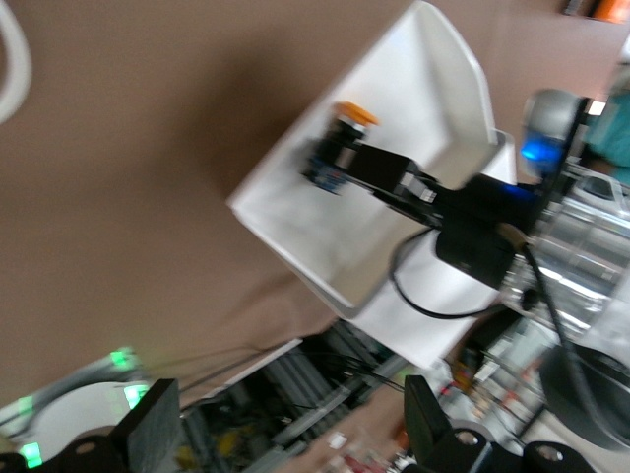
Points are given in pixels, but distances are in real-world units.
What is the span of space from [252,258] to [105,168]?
0.969 ft

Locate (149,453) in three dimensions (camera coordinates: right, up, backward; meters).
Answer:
(-0.055, -0.069, -0.123)

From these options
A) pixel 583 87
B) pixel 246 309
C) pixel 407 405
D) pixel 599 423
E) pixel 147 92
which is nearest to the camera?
pixel 407 405

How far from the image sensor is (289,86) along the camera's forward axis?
550 millimetres

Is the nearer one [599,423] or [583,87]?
[599,423]

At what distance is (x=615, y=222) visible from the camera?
267 mm

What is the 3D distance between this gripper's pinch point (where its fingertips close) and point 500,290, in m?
0.205

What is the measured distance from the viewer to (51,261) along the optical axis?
476 mm

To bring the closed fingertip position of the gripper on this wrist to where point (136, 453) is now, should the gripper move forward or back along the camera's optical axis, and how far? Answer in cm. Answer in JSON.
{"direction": "back", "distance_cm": 4.9}

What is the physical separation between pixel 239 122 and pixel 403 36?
0.262m

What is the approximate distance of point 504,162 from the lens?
1.445 feet

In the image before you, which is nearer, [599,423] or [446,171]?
[599,423]

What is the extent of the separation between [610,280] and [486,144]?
0.736ft

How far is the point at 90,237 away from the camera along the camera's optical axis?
49.0 cm

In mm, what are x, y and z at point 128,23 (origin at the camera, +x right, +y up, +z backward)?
(-198, 228, -395)

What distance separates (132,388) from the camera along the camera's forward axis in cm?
65.5

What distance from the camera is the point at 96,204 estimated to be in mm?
473

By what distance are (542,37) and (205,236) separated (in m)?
0.890

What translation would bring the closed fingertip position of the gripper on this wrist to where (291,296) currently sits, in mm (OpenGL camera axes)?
(-46, -57, -661)

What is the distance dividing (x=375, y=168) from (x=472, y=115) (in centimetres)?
16.4

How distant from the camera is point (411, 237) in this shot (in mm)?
409

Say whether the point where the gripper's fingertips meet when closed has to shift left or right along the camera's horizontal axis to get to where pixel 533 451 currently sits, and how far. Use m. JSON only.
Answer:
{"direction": "right", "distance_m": 0.065}

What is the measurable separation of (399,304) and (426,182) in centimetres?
18.6

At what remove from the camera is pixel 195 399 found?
0.809 m

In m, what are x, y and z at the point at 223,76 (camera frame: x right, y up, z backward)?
(-0.120, 0.210, -0.485)

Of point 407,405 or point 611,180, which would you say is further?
point 611,180

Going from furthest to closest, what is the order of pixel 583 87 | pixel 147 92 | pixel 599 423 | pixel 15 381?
1. pixel 583 87
2. pixel 15 381
3. pixel 147 92
4. pixel 599 423
